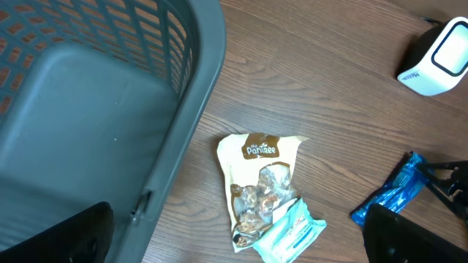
the teal packet at (295,231) vertical offset from gripper line, tool frame	Down by 26.3 centimetres.
gripper-frame vertical shift to the grey basket at (111,62)	Up by 0.4 centimetres.
the beige snack pouch at (256,154) left/right of gripper	Right.
L/R of the grey basket at (111,62) w.r.t. gripper	Left.
lateral gap from the jaws to the teal packet at (295,231)	Right by 10.4 centimetres.
